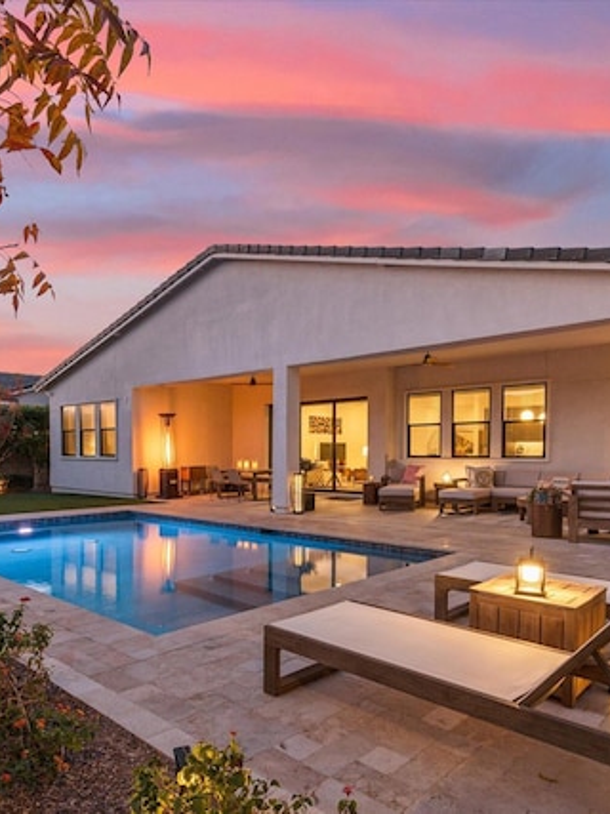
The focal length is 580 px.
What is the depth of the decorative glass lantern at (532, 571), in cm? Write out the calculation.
Edges: (531, 546), (531, 596)
Real size ~ 34.7 cm
Apparent size = 596 - 546 = 50 px
Depth = focal length * real size / apparent size = 580 * 34.7 / 50 = 402.5 cm
